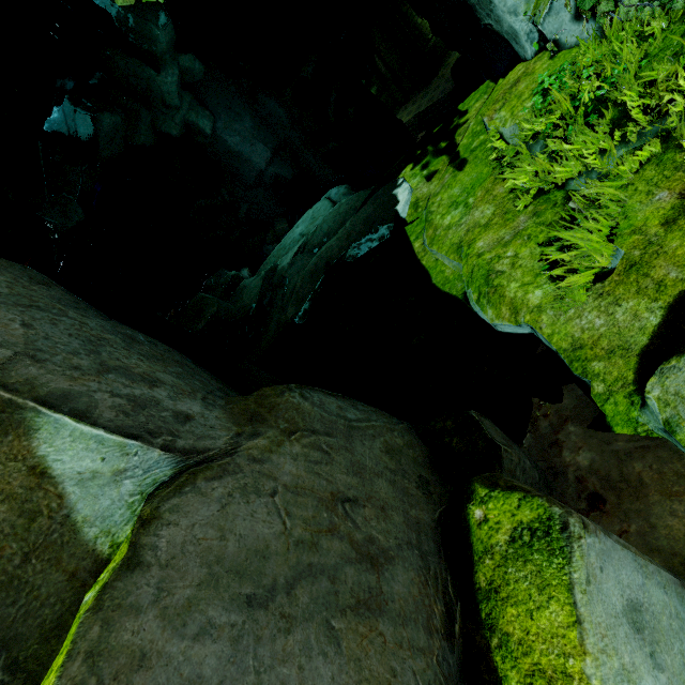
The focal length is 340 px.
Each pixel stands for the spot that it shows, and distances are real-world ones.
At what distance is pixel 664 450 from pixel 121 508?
10.4ft

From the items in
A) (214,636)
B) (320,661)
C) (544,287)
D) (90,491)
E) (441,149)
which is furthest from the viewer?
(441,149)

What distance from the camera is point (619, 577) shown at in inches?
58.6

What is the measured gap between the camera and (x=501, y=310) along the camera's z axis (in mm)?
3920

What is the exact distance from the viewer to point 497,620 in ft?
4.82

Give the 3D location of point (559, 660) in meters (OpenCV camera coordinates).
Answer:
(0.82, 1.20, 1.29)

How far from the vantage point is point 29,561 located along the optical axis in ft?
4.38

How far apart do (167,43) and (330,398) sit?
1900 cm

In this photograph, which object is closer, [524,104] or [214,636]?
[214,636]

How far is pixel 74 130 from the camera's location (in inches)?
578

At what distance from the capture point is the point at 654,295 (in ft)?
8.65

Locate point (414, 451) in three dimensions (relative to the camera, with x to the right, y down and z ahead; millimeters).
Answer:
(590, 888, 2799)

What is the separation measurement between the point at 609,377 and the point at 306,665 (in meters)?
2.89

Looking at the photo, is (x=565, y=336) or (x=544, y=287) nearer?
(x=565, y=336)

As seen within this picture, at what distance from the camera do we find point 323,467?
2.07 m

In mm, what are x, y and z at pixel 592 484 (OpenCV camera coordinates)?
(1864, 1058, 2555)

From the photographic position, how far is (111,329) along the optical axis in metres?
2.30

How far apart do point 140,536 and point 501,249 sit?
14.6 feet

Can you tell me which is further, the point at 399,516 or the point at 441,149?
the point at 441,149

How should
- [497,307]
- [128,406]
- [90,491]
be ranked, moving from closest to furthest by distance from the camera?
[90,491] < [128,406] < [497,307]

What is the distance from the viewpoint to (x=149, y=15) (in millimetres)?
13594

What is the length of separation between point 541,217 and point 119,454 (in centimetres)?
471

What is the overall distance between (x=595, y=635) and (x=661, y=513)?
50.6 inches
